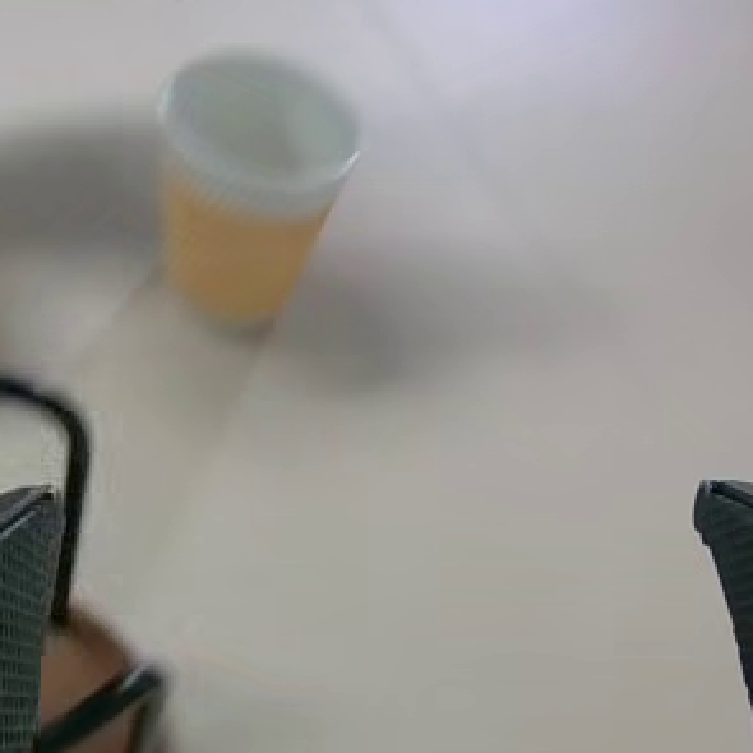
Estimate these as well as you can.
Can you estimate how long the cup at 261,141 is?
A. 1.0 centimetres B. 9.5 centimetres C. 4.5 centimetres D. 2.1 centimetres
B.
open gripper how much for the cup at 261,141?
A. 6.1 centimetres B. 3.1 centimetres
A.
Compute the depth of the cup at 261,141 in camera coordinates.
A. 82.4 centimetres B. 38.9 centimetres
B.
